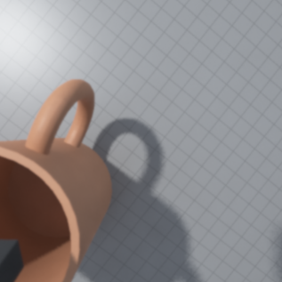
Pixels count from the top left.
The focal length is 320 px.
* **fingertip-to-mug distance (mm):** 165
